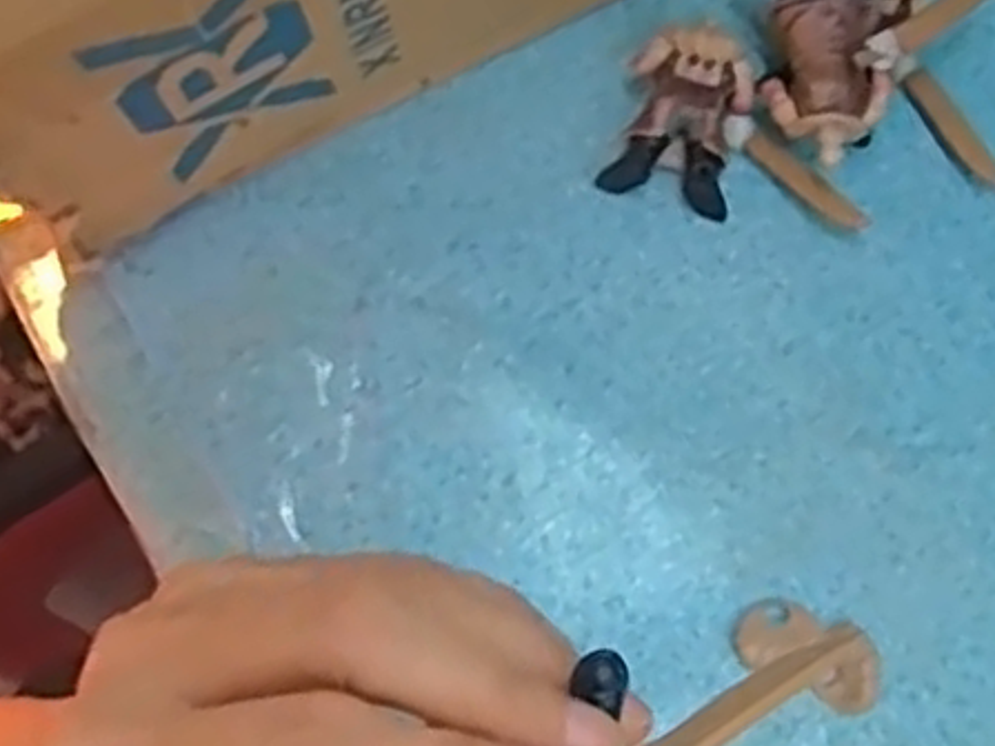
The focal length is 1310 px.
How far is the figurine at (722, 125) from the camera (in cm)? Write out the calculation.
Endpoints: (601, 193), (846, 195)
True size ~ 7.3 cm
Size in the image = sqrt((846 - 601)**2 + (195 - 193)**2) = 245 px
Distance = focal length * true size / size in the image = 1310 * 7.3 / 245 = 39.0 cm
